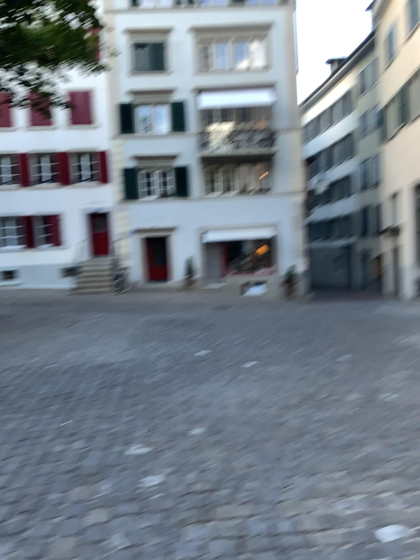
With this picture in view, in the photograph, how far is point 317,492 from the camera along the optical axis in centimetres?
253

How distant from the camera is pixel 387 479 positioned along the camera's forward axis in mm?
2664

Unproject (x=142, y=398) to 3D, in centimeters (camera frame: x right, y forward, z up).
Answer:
(-60, 419, -112)

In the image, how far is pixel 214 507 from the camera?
239 centimetres

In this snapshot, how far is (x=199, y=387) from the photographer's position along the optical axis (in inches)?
178

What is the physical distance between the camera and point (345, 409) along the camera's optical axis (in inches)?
152

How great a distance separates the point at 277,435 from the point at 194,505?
3.58 feet

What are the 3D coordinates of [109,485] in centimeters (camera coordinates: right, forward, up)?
(-57, 265, -121)

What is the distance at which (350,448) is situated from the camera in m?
3.08

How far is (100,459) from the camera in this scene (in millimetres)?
2984

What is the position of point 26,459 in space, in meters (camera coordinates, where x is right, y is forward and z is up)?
(-1.19, 3.01, -1.21)

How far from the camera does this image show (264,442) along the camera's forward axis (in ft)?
10.6

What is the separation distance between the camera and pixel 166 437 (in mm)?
3312

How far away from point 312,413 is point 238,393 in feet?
2.59

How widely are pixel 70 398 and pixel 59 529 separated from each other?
2.02 metres
